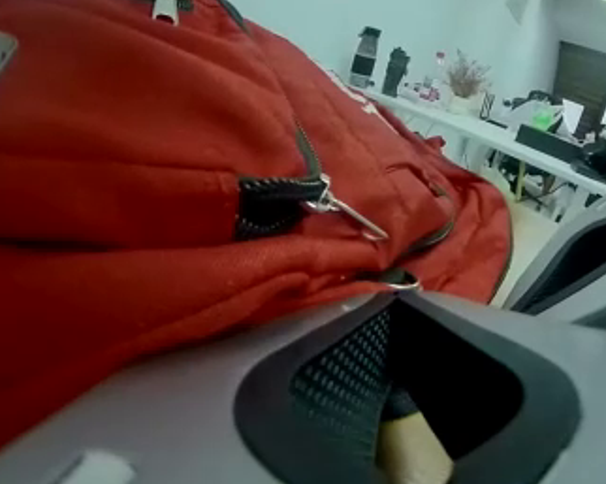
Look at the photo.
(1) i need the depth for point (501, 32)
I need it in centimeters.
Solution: 124.1 centimeters
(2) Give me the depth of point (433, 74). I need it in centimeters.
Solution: 84.9 centimeters
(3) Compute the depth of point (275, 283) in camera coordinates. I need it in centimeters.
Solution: 8.0 centimeters
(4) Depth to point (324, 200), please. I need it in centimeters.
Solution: 10.1 centimeters
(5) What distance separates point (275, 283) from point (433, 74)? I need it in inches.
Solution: 43.3 inches
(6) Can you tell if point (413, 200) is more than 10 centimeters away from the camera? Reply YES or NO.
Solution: YES
